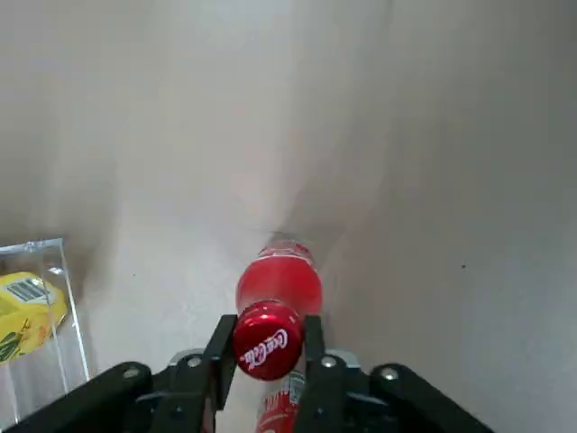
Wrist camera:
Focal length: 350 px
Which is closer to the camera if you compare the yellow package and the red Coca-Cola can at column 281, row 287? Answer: the red Coca-Cola can
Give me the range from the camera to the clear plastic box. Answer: 33.1 cm
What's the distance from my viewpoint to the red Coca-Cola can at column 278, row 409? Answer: 26.6 cm
